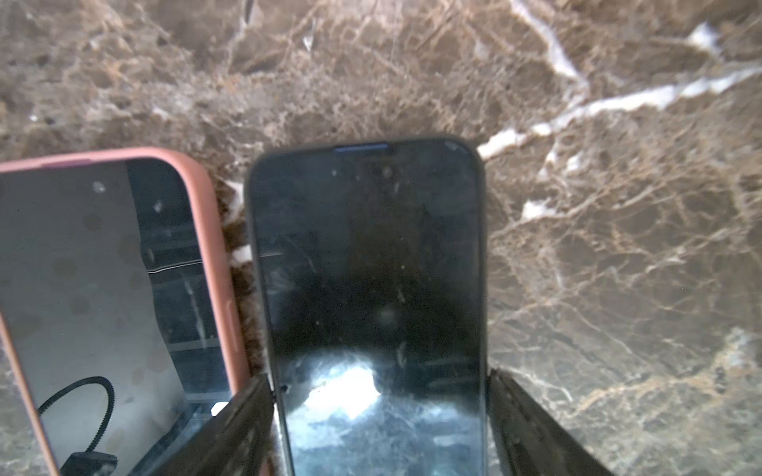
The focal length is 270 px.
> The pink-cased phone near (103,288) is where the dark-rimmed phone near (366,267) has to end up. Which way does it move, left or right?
left
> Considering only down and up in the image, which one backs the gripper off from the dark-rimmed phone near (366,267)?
down
